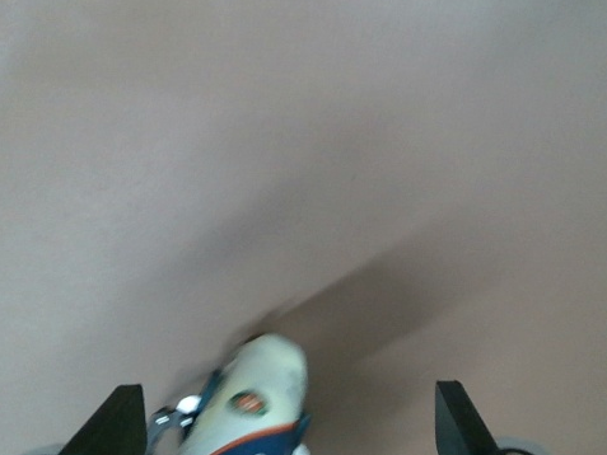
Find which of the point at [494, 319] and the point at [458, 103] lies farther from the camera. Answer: point at [494, 319]
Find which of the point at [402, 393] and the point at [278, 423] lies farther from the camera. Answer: point at [402, 393]
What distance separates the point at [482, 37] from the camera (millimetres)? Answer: 359
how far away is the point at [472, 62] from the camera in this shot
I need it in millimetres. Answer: 366
